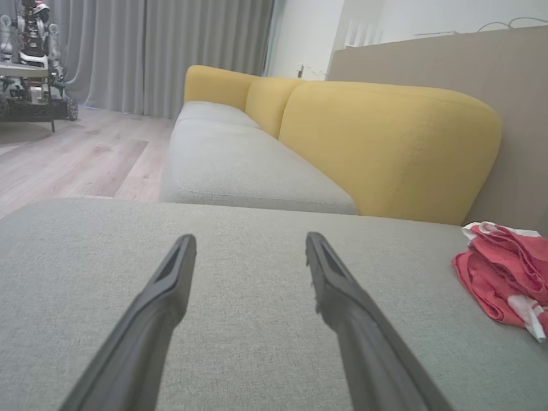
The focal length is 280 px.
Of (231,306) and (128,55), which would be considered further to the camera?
(128,55)

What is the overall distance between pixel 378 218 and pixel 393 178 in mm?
223

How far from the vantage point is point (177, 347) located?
0.236m

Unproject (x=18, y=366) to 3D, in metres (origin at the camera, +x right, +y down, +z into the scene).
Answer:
(-0.199, 0.126, 0.188)

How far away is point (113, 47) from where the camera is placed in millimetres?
3131

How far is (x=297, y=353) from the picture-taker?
0.260 metres

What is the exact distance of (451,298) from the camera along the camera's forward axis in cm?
39.0

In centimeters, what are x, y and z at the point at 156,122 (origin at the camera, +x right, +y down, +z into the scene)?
(-135.7, -96.5, 315.9)

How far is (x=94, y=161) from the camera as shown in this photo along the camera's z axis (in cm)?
163.8

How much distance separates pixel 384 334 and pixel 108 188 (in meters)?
1.556

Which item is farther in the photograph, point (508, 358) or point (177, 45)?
point (177, 45)

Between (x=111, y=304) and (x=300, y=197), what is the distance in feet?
1.909

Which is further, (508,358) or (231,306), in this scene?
(508,358)

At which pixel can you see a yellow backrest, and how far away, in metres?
(386, 148), 0.835 metres

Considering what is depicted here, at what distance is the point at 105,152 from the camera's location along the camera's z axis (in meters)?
1.843

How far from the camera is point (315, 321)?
29.8 cm

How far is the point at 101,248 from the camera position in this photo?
33.6 centimetres

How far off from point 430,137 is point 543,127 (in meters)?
0.284
